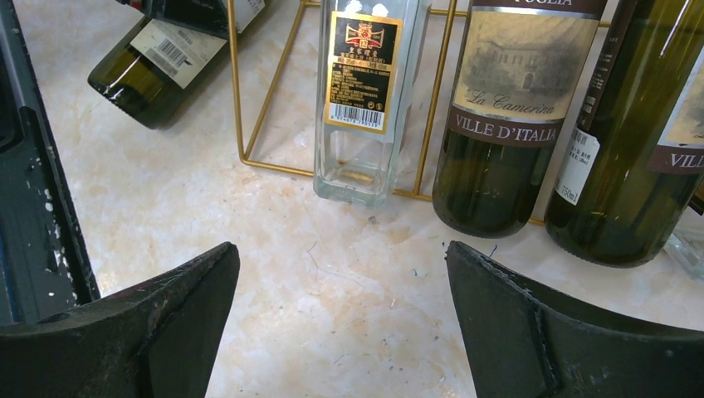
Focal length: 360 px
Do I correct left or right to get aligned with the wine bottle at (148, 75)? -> left
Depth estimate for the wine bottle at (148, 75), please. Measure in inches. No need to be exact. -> 13
